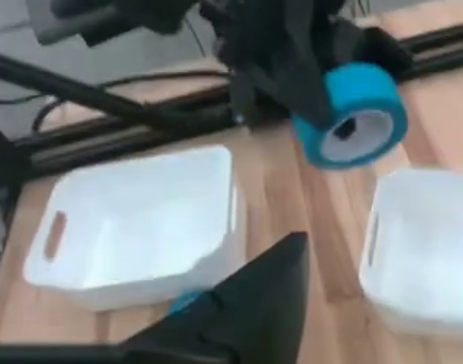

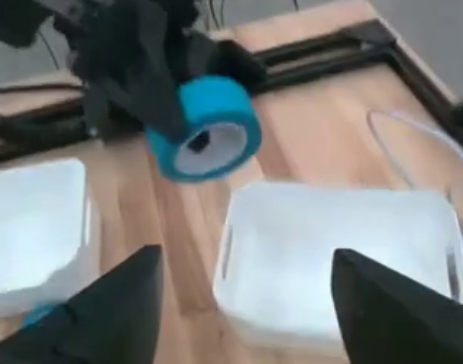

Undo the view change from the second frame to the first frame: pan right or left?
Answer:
right
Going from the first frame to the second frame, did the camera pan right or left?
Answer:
right
